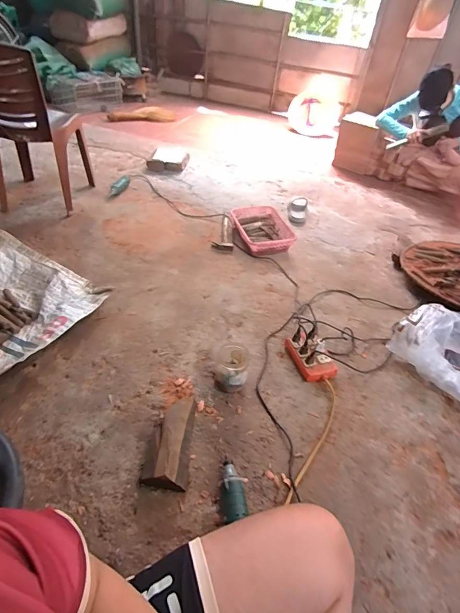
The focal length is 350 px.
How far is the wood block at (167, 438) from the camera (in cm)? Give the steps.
Endpoints: (186, 396), (171, 490)
True size: about 24.1 cm
Size in the image = sqrt((186 - 171)^2 + (490 - 396)^2) = 95 px
Distance from the camera = focal length * true size / size in the image = 350 * 24.1 / 95 = 88.8 cm
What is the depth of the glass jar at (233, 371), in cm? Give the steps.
Endpoints: (231, 344), (231, 392)
True size: about 14.0 cm
Size in the image = 392 - 344 = 48 px
Distance from the camera = focal length * true size / size in the image = 350 * 14.0 / 48 = 102.1 cm
